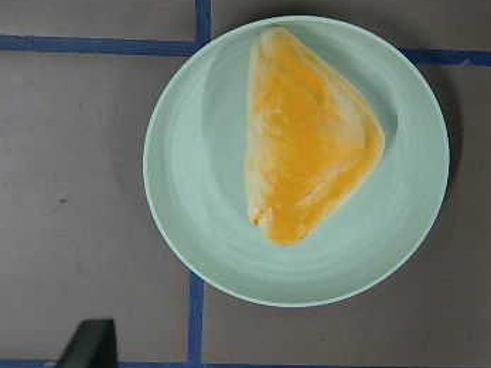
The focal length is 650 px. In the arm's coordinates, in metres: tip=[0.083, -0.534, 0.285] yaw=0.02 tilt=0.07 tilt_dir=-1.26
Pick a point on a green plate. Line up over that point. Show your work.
Green plate: pixel (198, 121)
Where the gripper would land: (276, 126)
Offset right in the picture ≈ -0.051 m
Offset up in the picture ≈ -0.003 m
Picture right, in the arm's axes = (cos(yaw), sin(yaw)) = (cos(0.02), sin(0.02)) = (1.000, 0.020)
Picture up, in the arm's axes = (-sin(yaw), cos(yaw)) = (-0.020, 1.000)
Move = offset right × picture right + offset up × picture up = -0.051 × (1.000, 0.020) + (-0.003) × (-0.020, 1.000) = (-0.051, -0.004) m
New position = tip + move = (0.083, -0.534) + (-0.051, -0.004) = (0.032, -0.538) m
Length of the move = √((-0.051)² + (-0.004)²) = 0.051 m
Already lined up (within 0.02 m)? 0.051 ≥ 0.02, so no
